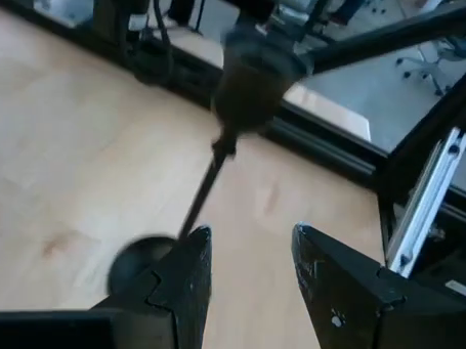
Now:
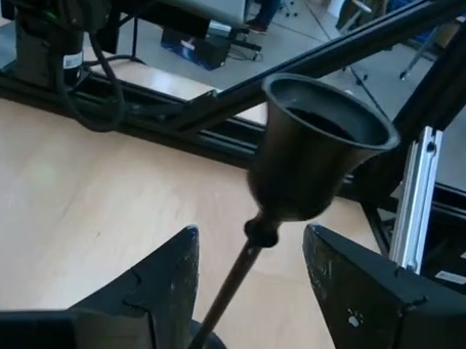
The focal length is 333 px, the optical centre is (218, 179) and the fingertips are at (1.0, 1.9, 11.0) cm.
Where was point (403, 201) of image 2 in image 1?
[413, 197]
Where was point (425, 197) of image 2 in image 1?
[436, 196]
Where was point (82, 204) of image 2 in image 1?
[120, 146]
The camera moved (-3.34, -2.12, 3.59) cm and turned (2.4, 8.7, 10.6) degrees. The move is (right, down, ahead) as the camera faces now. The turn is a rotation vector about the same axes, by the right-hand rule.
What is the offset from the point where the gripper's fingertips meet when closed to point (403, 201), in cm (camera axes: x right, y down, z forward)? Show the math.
Same point in image 1: (413, 197)
Lens distortion: small
Corrected for the turn = (413, 197) rotated by (-2.4, -8.7, -10.6) degrees = (352, 180)
Parallax in x = 352 − 403 = -51 px
Pixels from centre = 352 − 218 = 134 px
Depth = (focal length × move right − pixels from centre × move ahead) ÷ parallax = (333 × (-3.34) − 134 × 3.59) ÷ (-51) = (-1112.22 − 481.06) ÷ (-51) = -1593.28 ÷ (-51) = 31.2 cm
Right of the camera ≈ 17.5 cm
Down from the camera ≈ 2.0 cm
From the fingertips = (right, down, depth) − fingertips = (17.5, 2.0, 31.2) − (1.0, 1.9, 11.0) = (16.5, 0.1, 20.2) cm
Is that point where the fingertips would close? no
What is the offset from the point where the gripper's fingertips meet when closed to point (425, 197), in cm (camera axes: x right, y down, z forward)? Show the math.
Same point in image 1: (436, 196)
Lens distortion: small
Corrected for the turn = (436, 196) rotated by (-2.4, -8.7, -10.6) degrees = (371, 175)
Parallax in x = 371 − 425 = -54 px
Pixels from centre = 371 − 218 = 153 px
Depth = (focal length × move right − pixels from centre × move ahead) ÷ parallax = (333 × (-3.34) − 153 × 3.59) ÷ (-54) = (-1112.22 − 549.27) ÷ (-54) = -1661.49 ÷ (-54) = 30.8 cm
Right of the camera ≈ 19.4 cm
Down from the camera ≈ 1.6 cm
From the fingertips = (right, down, depth) − fingertips = (19.4, 1.6, 30.8) − (1.0, 1.9, 11.0) = (18.4, -0.3, 19.8) cm
Is that point where the fingertips would close? no
